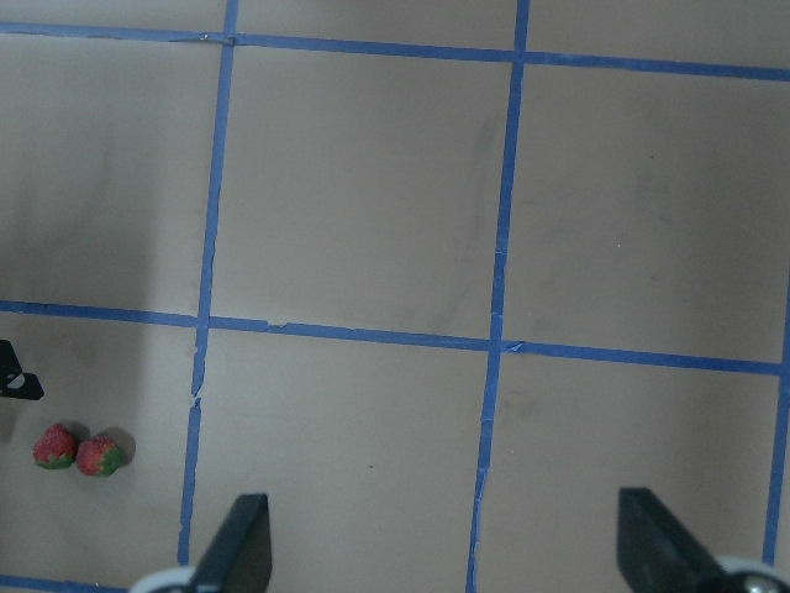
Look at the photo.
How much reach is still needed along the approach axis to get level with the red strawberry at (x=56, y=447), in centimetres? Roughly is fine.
Along the tool axis, the red strawberry at (x=56, y=447) sits beyond the tool tip by 29 centimetres.

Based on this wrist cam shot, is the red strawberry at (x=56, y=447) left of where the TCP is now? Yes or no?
yes

